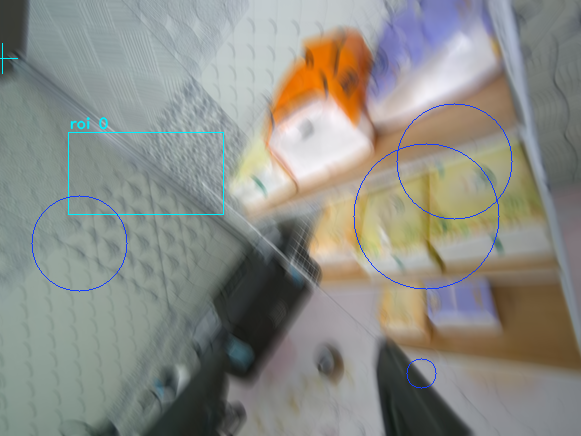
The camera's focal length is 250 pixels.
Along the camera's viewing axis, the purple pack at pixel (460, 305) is 0.416 m out.
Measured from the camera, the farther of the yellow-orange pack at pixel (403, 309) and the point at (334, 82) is the yellow-orange pack at pixel (403, 309).
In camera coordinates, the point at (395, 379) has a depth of 0.082 m.
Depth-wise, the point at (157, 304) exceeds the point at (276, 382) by 0.129 m.
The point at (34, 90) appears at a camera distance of 0.719 m.
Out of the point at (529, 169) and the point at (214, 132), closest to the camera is the point at (529, 169).
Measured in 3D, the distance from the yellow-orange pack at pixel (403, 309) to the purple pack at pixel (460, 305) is 0.105 m.
